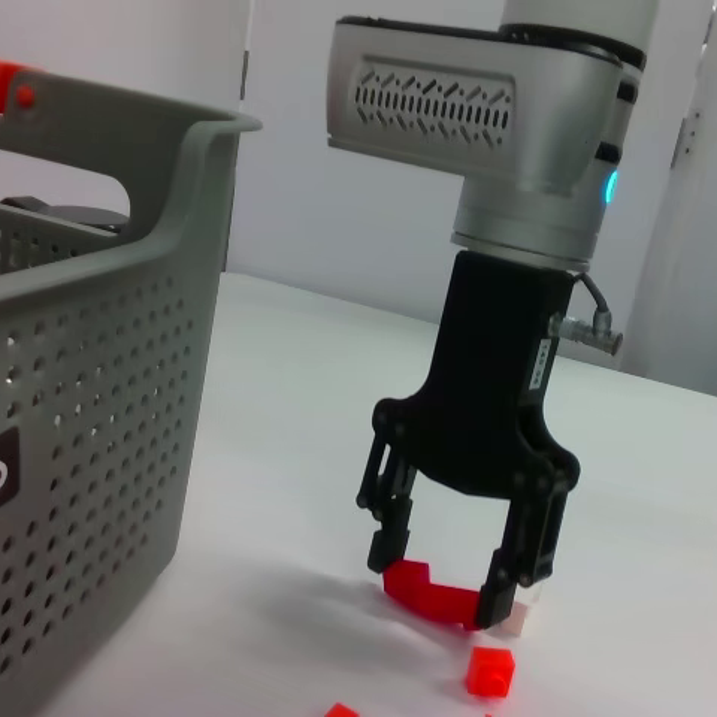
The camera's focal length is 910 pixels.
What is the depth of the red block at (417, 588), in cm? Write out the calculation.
Physical size ≈ 4.4 cm
Edges: (385, 571), (473, 617)
Apparent size = sqrt((473 - 385)^2 + (617 - 571)^2) = 99 px
Depth = focal length * physical size / apparent size = 910 * 4.4 / 99 = 40.4 cm
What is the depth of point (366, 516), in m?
0.474
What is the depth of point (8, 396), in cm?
23.8
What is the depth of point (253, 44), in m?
0.836
